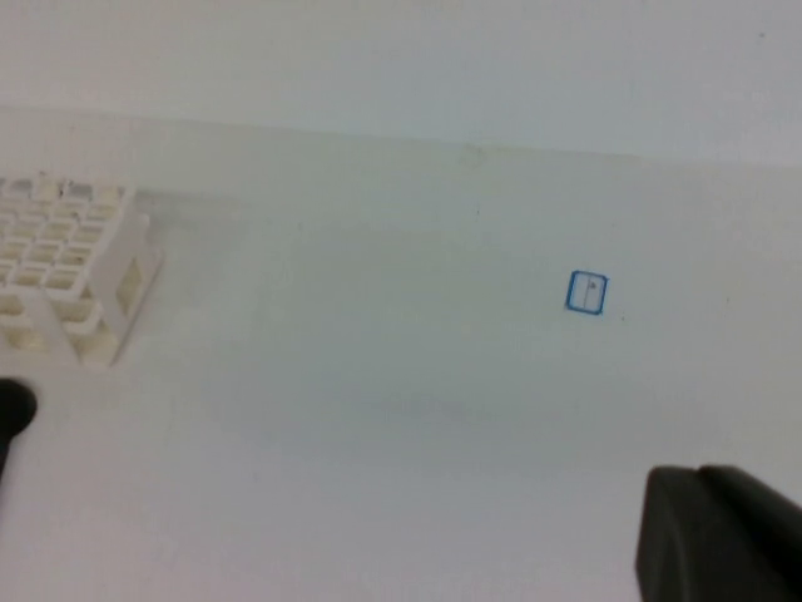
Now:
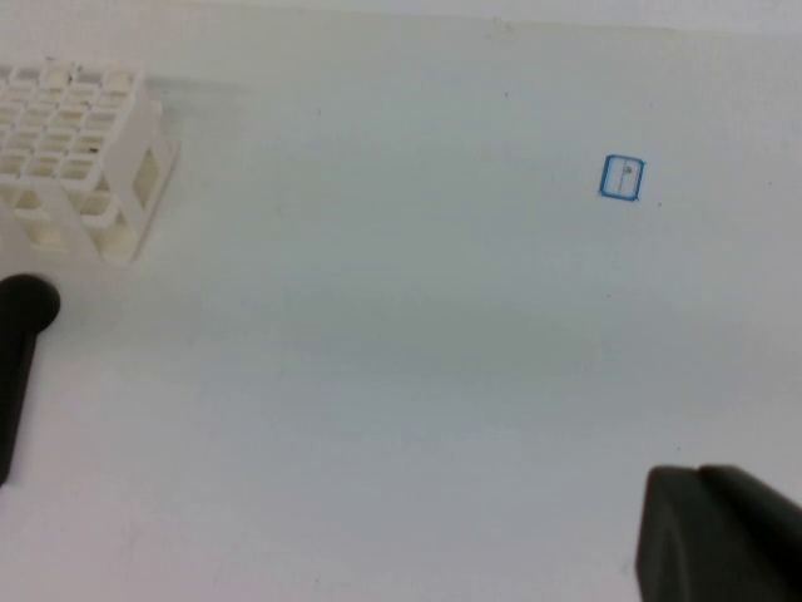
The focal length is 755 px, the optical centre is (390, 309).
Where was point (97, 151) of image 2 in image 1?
[83, 261]
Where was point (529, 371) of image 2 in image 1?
[499, 481]
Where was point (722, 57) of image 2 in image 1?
[679, 179]
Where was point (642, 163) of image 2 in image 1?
[605, 279]
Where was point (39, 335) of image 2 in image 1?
[13, 438]
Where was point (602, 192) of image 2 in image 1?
[568, 306]
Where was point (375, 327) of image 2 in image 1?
[348, 435]
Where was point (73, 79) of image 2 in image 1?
[64, 193]
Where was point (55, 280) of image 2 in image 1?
[34, 384]
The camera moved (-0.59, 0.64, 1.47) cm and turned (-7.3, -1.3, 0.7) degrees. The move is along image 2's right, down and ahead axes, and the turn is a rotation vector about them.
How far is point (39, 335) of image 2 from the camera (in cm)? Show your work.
Match in image 1: (13, 438)
Lens distortion: small
With the camera's turn undone = (13, 438) rotated by (7.3, 1.3, -0.7) degrees = (40, 344)
Shift in y = 344 - 335 = 9 px, too small to triangulate
Estimated depth ≈ 45.7 cm
